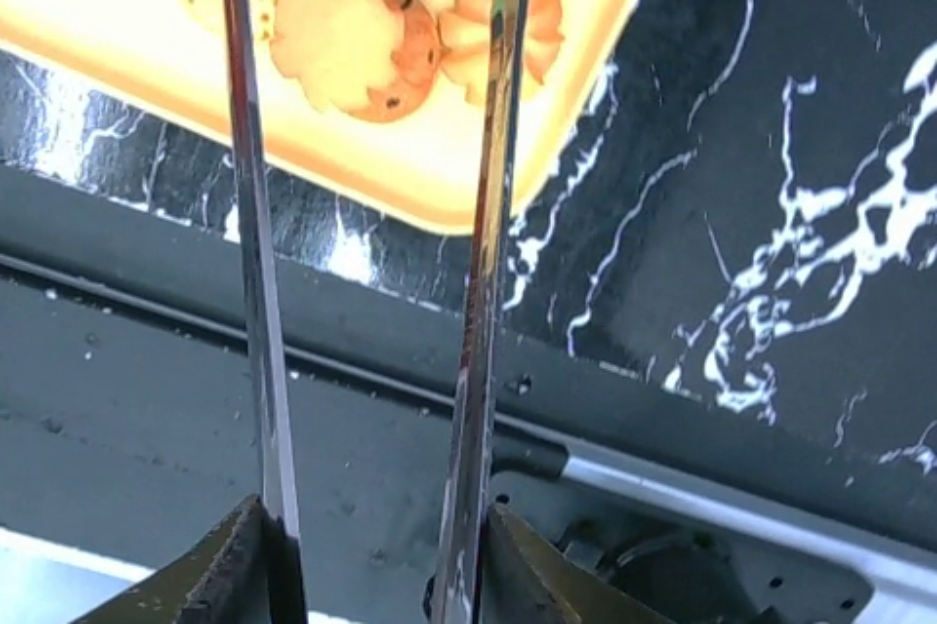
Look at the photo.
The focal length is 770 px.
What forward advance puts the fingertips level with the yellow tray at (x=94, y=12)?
18.9 centimetres.
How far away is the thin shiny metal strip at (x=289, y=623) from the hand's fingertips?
My estimate: 2.8 centimetres.
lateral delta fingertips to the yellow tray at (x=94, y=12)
Approximately 9.6 centimetres to the left.
